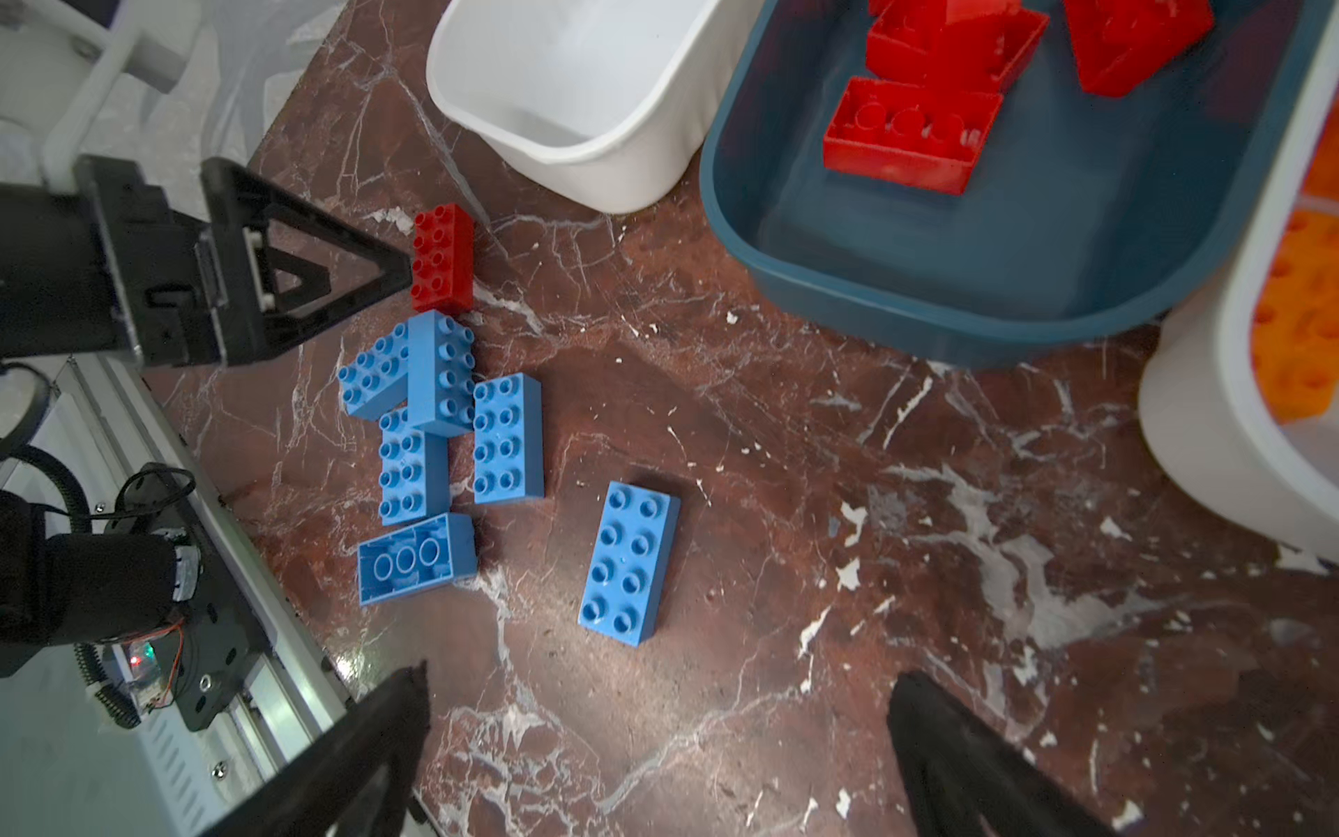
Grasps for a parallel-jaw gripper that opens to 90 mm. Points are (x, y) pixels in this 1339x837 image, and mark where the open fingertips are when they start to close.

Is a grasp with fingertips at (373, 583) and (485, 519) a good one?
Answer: Yes

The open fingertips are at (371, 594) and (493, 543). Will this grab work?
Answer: Yes

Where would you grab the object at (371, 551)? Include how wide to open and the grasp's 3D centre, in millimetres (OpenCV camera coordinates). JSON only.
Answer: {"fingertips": [[378, 609], [478, 501]], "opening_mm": 86, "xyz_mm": [-129, 72, 271]}

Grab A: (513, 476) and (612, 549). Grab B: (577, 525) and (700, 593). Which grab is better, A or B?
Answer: B

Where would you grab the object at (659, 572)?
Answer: [[587, 543], [687, 575]]

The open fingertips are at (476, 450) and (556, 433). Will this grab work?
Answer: Yes

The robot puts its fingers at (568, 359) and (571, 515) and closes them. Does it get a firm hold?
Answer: No

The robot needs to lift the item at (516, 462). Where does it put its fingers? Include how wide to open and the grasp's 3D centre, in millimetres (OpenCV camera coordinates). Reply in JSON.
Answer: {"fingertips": [[513, 520], [517, 369]], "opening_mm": 81, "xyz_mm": [-77, 11, 267]}

